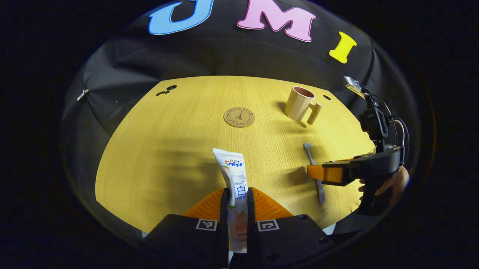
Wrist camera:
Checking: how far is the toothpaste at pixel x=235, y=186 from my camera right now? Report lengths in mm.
Roughly 121 mm.
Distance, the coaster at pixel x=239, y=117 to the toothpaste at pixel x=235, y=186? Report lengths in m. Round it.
approx 0.25 m
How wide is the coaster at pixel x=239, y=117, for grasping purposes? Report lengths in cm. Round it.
roughly 9 cm
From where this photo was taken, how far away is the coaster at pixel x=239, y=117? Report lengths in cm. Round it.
The camera is 34 cm from the coaster at pixel x=239, y=117.
